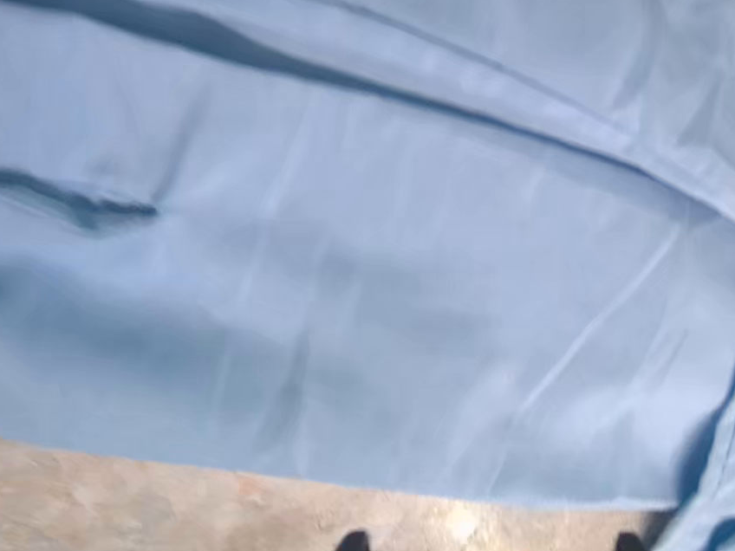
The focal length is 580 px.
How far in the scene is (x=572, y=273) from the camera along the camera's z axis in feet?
0.769

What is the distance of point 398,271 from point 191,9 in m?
0.106

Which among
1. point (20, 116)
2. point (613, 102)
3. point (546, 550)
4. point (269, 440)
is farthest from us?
point (546, 550)

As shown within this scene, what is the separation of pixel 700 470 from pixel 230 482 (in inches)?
9.51

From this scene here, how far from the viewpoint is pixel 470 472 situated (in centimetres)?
27.9

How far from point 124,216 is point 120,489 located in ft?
0.372

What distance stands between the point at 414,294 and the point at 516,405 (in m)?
0.079

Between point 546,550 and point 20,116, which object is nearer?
point 20,116

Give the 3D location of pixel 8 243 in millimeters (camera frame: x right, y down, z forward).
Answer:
(-103, -10, 200)

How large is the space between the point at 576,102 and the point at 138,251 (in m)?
0.160

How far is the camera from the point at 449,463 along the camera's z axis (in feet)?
0.893

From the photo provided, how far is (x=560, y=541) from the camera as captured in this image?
33.9 centimetres

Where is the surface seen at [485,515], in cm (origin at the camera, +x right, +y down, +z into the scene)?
(6.6, 12.0, 31.6)

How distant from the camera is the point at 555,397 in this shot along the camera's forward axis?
266 millimetres

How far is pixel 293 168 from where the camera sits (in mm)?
198

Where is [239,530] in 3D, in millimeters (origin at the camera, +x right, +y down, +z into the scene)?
(-52, 103, 283)

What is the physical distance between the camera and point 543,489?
0.965 feet

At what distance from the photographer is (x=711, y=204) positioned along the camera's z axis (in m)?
0.230

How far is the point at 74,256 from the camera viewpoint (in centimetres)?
20.3

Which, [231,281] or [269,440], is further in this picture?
[269,440]

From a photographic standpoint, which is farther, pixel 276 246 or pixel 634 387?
pixel 634 387

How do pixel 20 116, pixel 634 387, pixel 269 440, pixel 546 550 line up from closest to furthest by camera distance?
1. pixel 20 116
2. pixel 269 440
3. pixel 634 387
4. pixel 546 550

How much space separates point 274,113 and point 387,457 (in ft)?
0.476
